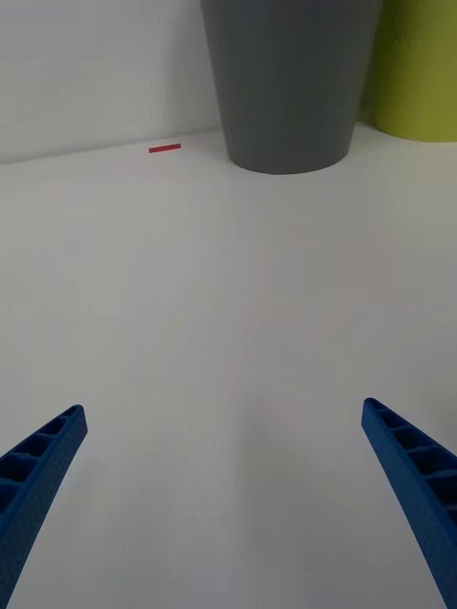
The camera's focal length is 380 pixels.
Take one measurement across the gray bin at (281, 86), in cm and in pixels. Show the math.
Real size ~ 15.7 cm
Opposite edges: (216, 87), (362, 87)
Size in pixels = 362 - 216 = 146 px
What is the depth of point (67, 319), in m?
0.287
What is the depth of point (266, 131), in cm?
40.4
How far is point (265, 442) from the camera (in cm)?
19.1
